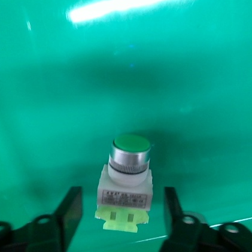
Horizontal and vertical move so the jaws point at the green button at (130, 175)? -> right: 0.2 inches and up: 0.9 inches
